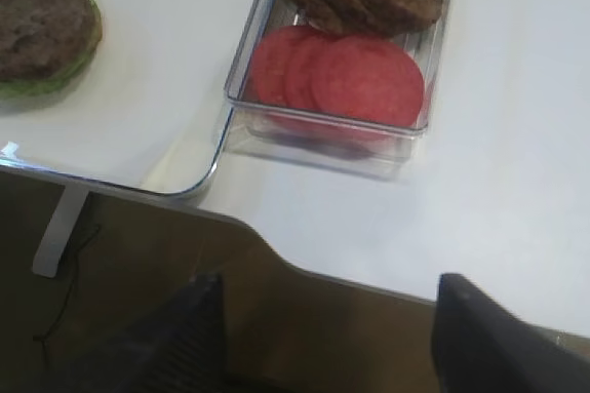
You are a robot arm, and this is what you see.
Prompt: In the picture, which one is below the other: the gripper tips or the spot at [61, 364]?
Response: the spot at [61, 364]

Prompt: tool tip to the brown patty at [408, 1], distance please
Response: 28 cm

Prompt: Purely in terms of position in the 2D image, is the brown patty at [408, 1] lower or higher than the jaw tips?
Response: higher

